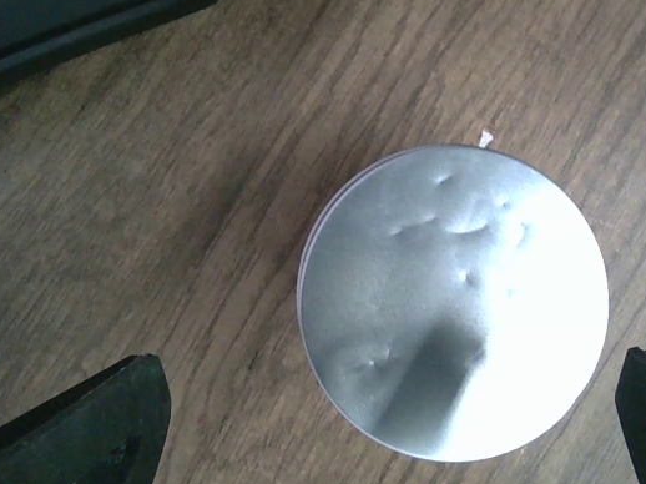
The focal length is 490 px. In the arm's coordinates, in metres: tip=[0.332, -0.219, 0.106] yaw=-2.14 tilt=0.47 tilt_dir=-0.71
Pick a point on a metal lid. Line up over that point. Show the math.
Metal lid: at (453, 286)
Where the gripper would land: (385, 344)
Offset right in the picture ~ 0.017 m
Offset up in the picture ~ 0.014 m
Picture right, in the arm's axes = (cos(yaw), sin(yaw)) = (cos(-2.14), sin(-2.14)) = (-0.539, -0.842)
Picture up, in the arm's axes = (-sin(yaw), cos(yaw)) = (0.842, -0.539)
Move = offset right * picture right + offset up * picture up = 0.017 * (-0.539, -0.842) + 0.014 * (0.842, -0.539) = (0.003, -0.022) m
Goal = tip + move = (0.332, -0.219) + (0.003, -0.022) = (0.335, -0.241) m
Length of the move = sqrt(0.003**2 + (-0.022)**2) = 0.022 m
Lined up to begin with (within 0.02 m)? 0.022 >= 0.02, so no
